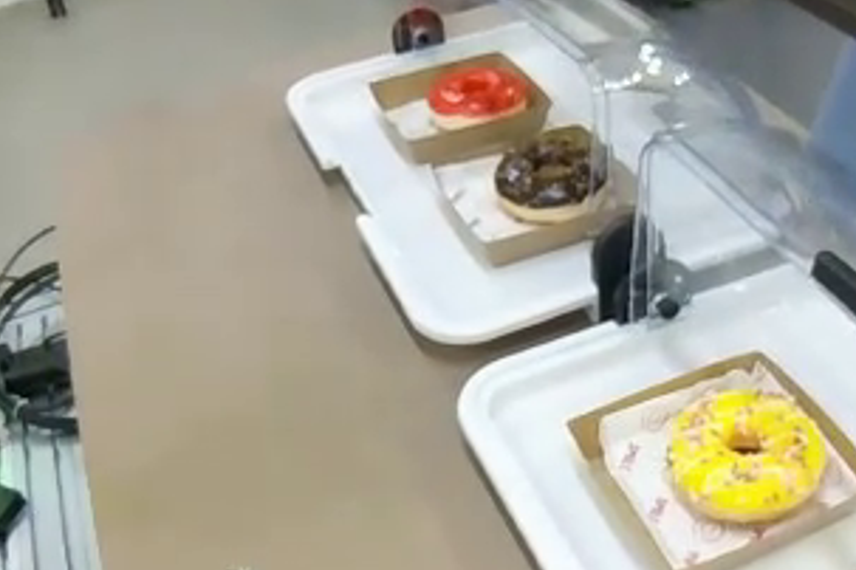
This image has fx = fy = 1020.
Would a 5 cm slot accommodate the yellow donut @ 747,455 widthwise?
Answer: No.
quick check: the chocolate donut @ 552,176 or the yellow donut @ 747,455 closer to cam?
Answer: The yellow donut.
